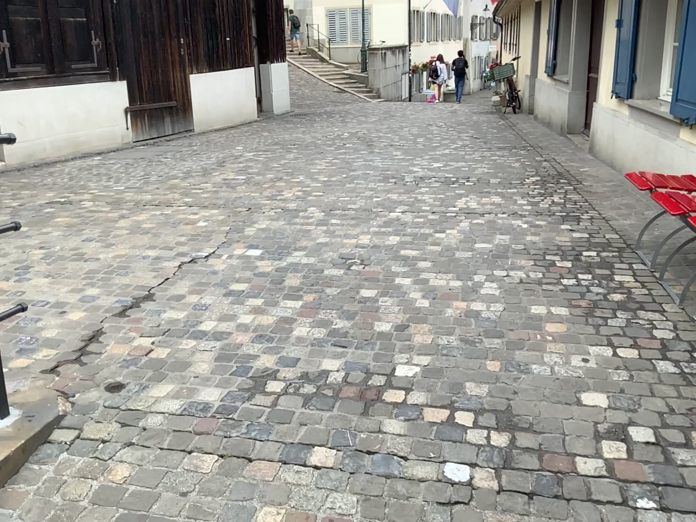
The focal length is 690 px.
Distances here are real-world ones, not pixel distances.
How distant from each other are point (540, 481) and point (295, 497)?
73cm

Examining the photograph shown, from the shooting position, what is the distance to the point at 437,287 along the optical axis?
3620 mm

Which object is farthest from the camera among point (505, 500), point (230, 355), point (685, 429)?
point (230, 355)

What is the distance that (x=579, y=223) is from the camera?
4.73 m

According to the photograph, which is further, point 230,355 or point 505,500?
point 230,355

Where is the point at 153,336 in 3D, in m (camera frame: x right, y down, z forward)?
(-0.88, 0.34, 3.11)

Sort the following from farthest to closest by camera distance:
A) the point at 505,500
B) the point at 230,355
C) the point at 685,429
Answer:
1. the point at 230,355
2. the point at 685,429
3. the point at 505,500

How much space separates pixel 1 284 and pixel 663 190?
12.2ft

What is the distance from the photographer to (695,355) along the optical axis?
9.16 feet

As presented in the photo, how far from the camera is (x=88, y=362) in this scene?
2874 millimetres

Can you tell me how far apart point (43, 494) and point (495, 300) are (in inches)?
86.0

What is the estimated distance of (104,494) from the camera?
2066mm

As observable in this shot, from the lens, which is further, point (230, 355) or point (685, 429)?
point (230, 355)

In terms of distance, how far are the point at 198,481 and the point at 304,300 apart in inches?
58.4

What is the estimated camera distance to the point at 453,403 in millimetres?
2496

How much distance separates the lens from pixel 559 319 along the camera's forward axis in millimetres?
3165

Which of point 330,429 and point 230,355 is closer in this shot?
point 330,429

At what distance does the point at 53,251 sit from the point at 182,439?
99.2 inches

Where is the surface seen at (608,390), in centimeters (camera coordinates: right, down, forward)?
(96, 48, 255)

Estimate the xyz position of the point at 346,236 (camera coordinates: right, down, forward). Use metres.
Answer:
(-0.01, -0.17, 4.59)

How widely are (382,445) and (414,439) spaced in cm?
11

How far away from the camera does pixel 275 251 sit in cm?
429

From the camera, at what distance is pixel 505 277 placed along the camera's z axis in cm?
372
